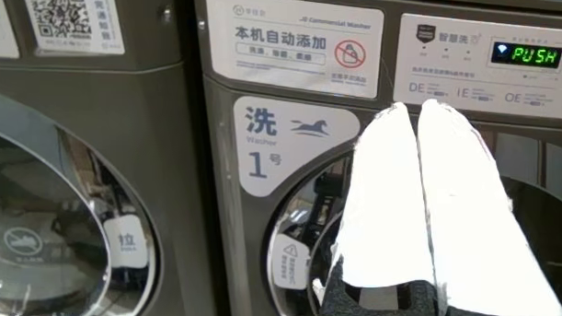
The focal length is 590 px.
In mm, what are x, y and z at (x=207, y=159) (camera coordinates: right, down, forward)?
(-101, 2, 873)

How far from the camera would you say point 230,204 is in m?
0.835

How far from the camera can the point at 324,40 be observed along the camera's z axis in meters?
0.632

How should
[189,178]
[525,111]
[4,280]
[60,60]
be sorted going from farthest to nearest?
[4,280] → [189,178] → [60,60] → [525,111]

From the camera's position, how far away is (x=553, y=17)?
555 millimetres

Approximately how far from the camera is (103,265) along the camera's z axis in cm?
96.2

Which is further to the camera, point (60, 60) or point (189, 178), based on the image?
point (189, 178)

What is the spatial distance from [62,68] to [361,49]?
1.187 feet

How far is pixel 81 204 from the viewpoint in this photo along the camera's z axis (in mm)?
891

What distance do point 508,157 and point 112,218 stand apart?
0.555 m

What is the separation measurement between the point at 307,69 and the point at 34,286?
62.7 centimetres

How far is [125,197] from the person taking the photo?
869 mm

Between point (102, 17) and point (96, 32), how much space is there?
0.022 meters

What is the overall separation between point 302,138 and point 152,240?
0.326 m

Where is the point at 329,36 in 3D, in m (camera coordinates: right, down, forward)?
(0.053, -0.128, 0.627)

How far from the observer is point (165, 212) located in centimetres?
88.6

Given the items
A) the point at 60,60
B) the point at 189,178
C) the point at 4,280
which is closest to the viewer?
the point at 60,60

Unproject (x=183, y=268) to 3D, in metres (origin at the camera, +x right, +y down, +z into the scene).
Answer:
(-0.147, 0.170, 0.962)

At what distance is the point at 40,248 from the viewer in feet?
3.151

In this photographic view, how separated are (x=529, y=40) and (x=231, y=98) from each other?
340mm

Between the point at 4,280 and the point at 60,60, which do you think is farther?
the point at 4,280

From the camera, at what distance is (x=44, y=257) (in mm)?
974
